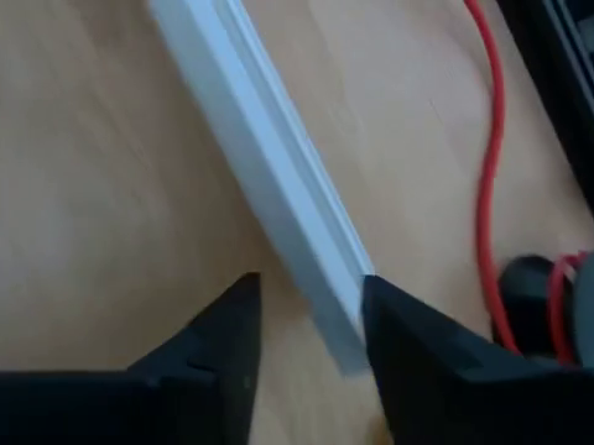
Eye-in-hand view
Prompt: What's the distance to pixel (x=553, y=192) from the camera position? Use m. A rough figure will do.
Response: 0.23 m, roughly.

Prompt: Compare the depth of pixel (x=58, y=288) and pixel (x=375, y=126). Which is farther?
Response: The farther one is pixel (x=375, y=126).

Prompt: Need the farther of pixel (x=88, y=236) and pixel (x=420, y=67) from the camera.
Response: Pixel (x=420, y=67) is the more distant one.

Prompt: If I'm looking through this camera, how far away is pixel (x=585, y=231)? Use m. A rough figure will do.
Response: Somewhere near 0.23 m.

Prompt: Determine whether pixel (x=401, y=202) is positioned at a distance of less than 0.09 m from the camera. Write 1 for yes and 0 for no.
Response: 0

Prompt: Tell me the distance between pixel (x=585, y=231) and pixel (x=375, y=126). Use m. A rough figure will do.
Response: roughly 0.15 m

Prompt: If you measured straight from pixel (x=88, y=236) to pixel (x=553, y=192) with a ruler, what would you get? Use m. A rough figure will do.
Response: Looks like 0.23 m.

